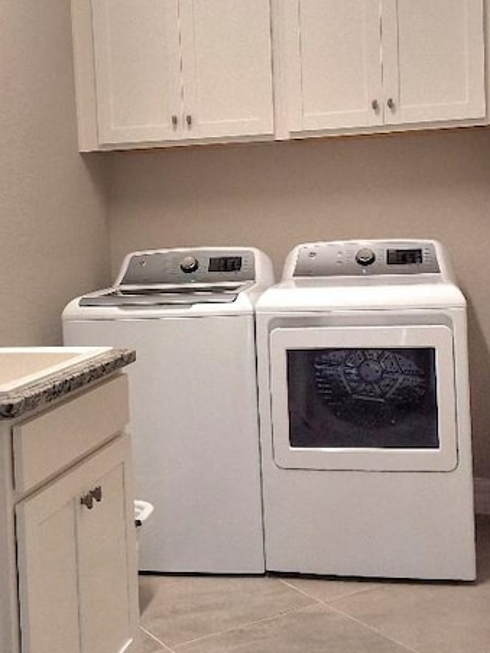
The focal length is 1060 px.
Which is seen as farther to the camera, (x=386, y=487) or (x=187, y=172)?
(x=187, y=172)

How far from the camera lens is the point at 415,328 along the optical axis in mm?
3313

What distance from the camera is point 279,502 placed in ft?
11.4

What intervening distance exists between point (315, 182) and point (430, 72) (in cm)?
67

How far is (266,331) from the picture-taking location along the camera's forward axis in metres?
3.43

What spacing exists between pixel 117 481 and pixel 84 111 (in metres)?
1.89

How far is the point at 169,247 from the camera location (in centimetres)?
430

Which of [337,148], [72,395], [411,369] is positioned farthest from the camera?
[337,148]

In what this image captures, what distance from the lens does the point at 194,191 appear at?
4.25 metres

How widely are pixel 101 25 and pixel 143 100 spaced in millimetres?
329

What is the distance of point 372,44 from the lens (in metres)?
3.70

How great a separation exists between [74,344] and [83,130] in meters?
0.88

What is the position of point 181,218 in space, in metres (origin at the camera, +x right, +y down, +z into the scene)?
(-0.26, -0.44, 4.28)

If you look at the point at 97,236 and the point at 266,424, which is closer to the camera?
the point at 266,424

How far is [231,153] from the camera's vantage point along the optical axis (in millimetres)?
4190

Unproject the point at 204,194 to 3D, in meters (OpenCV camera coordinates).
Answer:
(-0.16, -0.53, 4.25)

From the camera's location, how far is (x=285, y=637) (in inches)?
118

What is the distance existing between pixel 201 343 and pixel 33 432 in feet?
4.78

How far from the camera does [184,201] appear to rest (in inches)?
168

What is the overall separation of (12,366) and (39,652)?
31.7 inches

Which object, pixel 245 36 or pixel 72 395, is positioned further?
pixel 245 36

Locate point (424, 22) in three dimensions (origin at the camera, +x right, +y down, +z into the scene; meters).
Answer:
(0.62, -1.05, 3.65)

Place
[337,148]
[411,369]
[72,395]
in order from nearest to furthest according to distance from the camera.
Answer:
[72,395] < [411,369] < [337,148]
